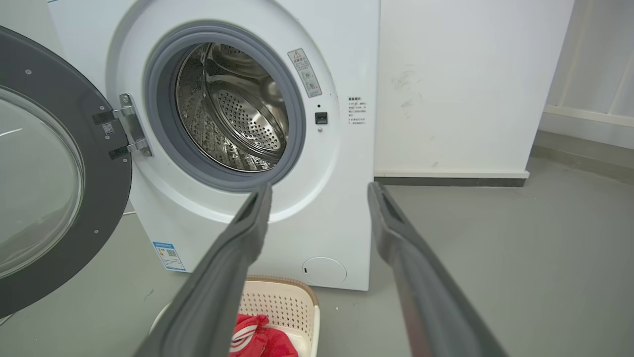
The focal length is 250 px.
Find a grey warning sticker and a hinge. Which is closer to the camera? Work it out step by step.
Grey warning sticker: pixel (298, 57), depth ≈ 41.7 cm
Hinge: pixel (124, 114), depth ≈ 51.3 cm
Depths: 41.7 < 51.3
Closer: grey warning sticker
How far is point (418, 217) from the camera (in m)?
0.934
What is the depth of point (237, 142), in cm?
90.9
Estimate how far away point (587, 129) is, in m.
1.173
